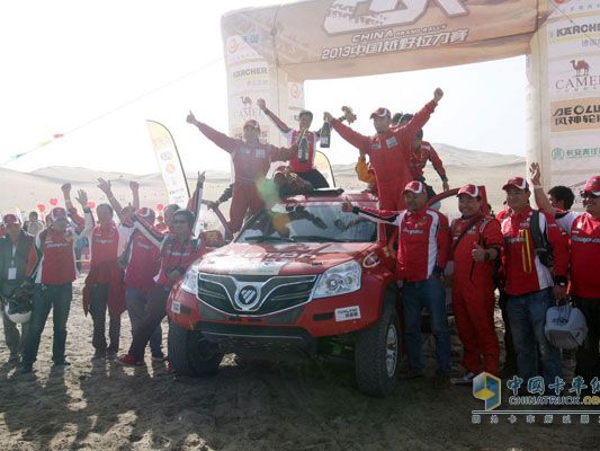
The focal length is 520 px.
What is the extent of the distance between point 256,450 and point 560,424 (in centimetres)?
234

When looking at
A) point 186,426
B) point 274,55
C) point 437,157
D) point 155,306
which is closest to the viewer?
point 186,426

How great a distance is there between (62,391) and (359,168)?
4.72 metres

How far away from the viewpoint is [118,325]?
22.0 feet

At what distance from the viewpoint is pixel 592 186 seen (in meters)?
4.19

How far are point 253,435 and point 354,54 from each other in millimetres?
7148

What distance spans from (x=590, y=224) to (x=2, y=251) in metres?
6.29

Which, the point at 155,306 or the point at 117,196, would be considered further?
the point at 117,196

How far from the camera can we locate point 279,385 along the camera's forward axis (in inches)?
197

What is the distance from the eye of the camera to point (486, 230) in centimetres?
464

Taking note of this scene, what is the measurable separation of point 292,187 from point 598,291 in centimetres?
355

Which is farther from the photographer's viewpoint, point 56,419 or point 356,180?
point 356,180

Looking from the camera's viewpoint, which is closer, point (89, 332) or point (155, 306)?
point (155, 306)

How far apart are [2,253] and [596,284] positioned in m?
6.31

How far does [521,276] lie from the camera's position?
14.8 ft

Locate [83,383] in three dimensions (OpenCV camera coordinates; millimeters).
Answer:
(-2226, 1630, 5453)

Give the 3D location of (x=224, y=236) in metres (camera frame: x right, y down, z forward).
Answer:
(-1.02, 0.15, 7.15)

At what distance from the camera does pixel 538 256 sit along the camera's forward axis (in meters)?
4.44

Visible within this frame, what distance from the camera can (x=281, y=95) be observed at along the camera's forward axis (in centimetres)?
1019

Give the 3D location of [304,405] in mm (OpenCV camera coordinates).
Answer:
(39, 1536, 4488)

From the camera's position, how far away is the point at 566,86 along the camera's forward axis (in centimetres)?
785

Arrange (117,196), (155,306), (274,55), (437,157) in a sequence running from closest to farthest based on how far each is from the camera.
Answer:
1. (155,306)
2. (437,157)
3. (274,55)
4. (117,196)

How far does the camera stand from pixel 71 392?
517 cm
